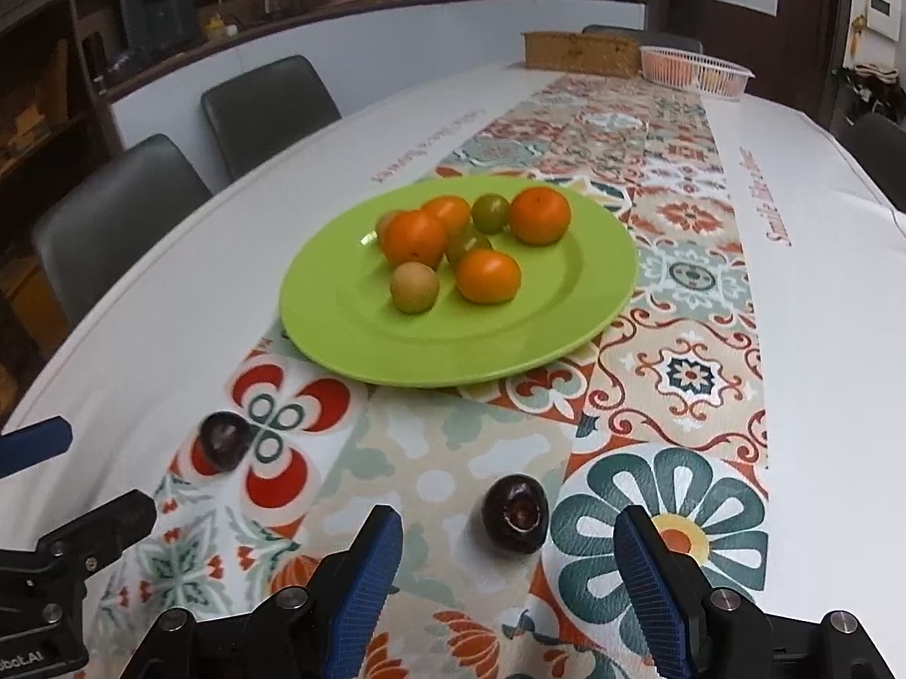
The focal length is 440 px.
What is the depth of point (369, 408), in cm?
20.3
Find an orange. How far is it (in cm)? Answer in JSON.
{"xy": [538, 213], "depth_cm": 25.4}
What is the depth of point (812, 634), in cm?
6.4
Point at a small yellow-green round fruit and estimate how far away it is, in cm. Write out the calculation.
Location: (413, 286)
Edge pixels: (414, 261), (414, 314)
Span in pixels = 314 - 261 = 53 px
True span: about 2.9 cm
Depth = focal length * true span / span in pixels = 440 * 2.9 / 53 = 24.1 cm
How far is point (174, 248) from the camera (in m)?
0.35
